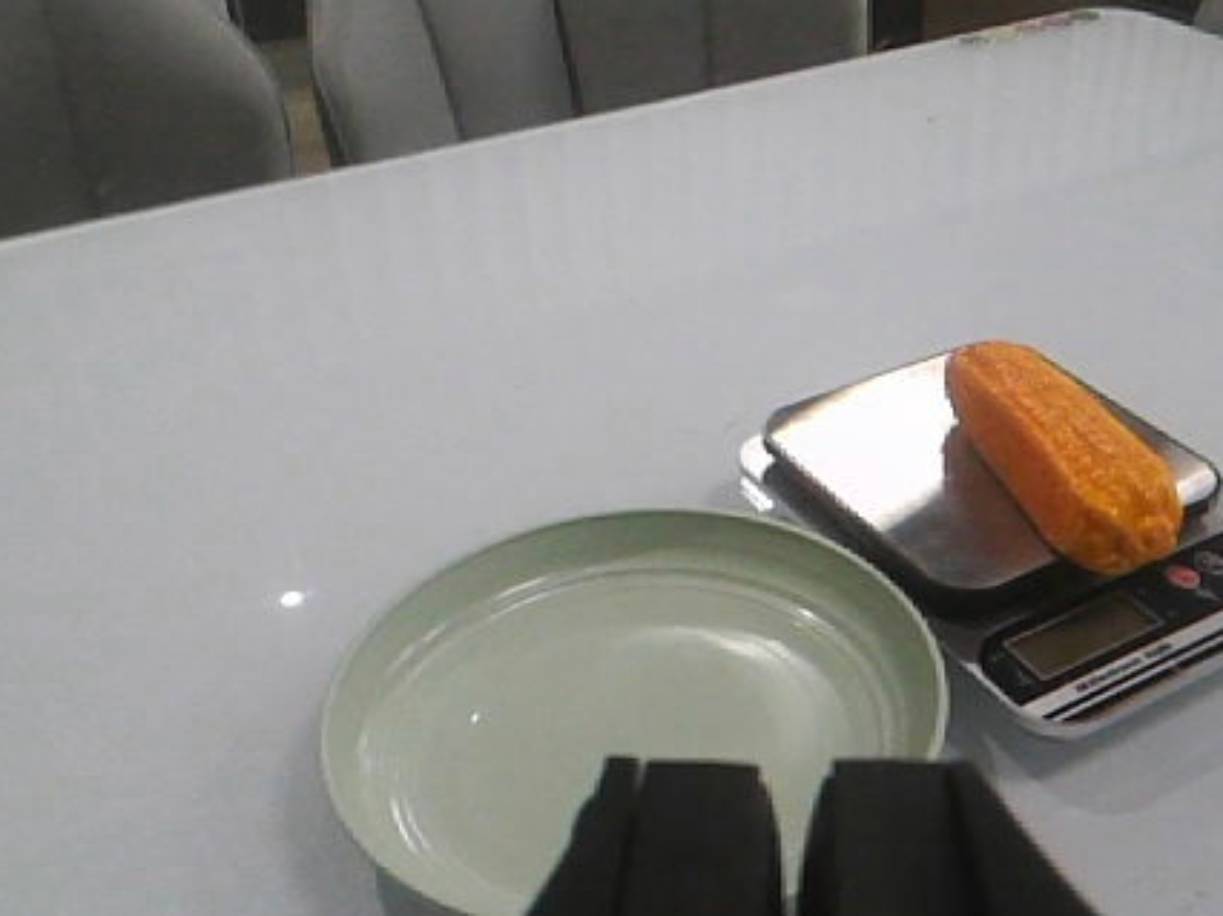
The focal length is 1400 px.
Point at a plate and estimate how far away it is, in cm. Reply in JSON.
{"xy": [647, 633], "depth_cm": 50.9}
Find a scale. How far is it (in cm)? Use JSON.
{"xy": [868, 463], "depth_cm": 54.2}
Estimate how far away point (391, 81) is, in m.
1.11
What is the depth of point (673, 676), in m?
0.49
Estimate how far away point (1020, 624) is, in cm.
48.5
